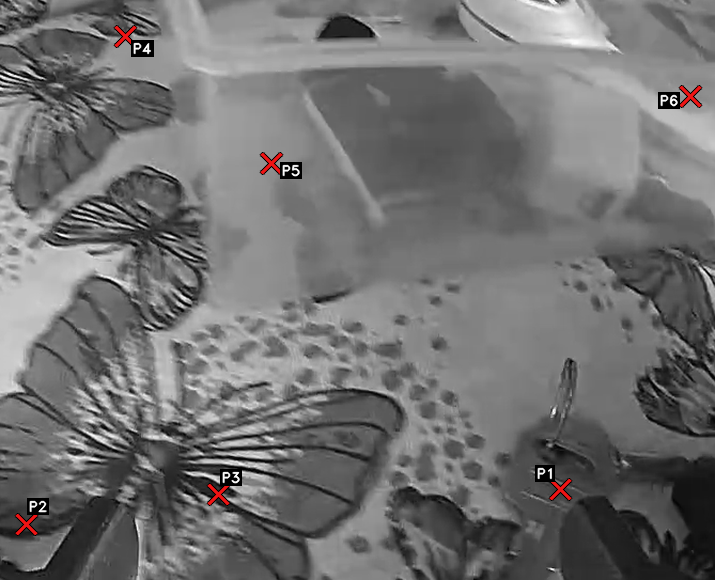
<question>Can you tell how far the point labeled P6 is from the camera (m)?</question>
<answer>0.144 meters</answer>
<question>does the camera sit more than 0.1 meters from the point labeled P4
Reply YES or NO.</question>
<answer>YES</answer>
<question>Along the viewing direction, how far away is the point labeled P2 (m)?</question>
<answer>0.114 meters</answer>
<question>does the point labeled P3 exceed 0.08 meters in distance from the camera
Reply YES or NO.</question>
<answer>YES</answer>
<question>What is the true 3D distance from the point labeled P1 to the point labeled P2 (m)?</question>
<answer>0.116 meters</answer>
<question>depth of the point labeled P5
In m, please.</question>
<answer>0.127 meters</answer>
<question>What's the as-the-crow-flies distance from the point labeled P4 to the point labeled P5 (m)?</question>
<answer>0.151 meters</answer>
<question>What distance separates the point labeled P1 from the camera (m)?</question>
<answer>0.141 meters</answer>
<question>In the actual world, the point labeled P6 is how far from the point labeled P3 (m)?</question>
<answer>0.144 meters</answer>
